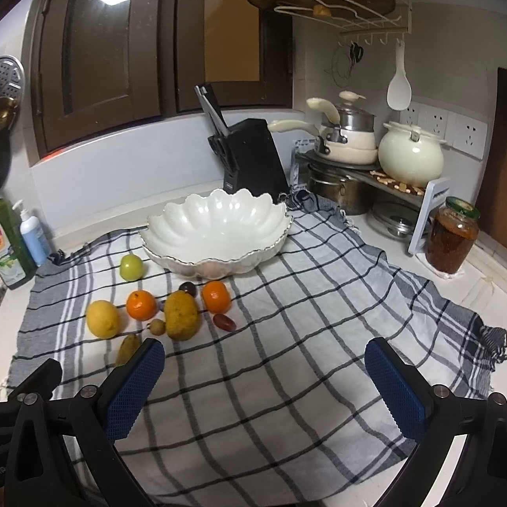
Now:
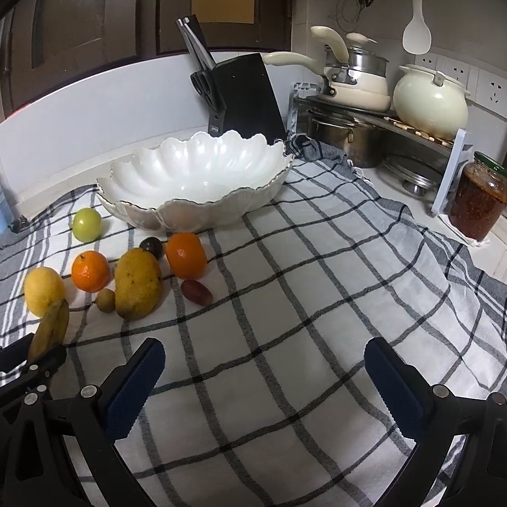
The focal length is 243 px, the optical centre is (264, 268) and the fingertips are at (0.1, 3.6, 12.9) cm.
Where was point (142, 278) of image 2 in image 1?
[186, 312]
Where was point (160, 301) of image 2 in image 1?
[199, 328]
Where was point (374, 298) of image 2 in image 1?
[349, 325]
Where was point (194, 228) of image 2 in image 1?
[220, 276]
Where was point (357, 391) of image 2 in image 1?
[332, 388]
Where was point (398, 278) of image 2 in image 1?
[370, 310]
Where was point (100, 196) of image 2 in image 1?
[144, 246]
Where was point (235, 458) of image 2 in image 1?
[250, 427]
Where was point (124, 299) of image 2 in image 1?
[174, 327]
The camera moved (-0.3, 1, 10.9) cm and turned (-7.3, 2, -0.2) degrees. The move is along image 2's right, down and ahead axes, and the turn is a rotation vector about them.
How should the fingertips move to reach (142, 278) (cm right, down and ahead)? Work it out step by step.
Same point in image 1: (186, 312)
Lens distortion: too large to triangulate
Depth ≈ 19.9 cm
Right of the camera ≈ -11.0 cm
Down from the camera ≈ 0.9 cm
From the fingertips = (right, down, depth) − fingertips = (-11.0, 0.9, 19.9) − (0.1, 3.6, 12.9) = (-11.1, -2.7, 7.0) cm
Between the fingers? no
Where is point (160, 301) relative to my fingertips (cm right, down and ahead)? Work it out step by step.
Same point in image 1: (199, 328)
Lens distortion: too large to triangulate
Depth ≈ 22.0 cm
Right of the camera ≈ -10.1 cm
Down from the camera ≈ 3.2 cm
From the fingertips = (right, down, depth) − fingertips = (-10.1, 3.2, 22.0) − (0.1, 3.6, 12.9) = (-10.2, -0.4, 9.1) cm
Between the fingers? no
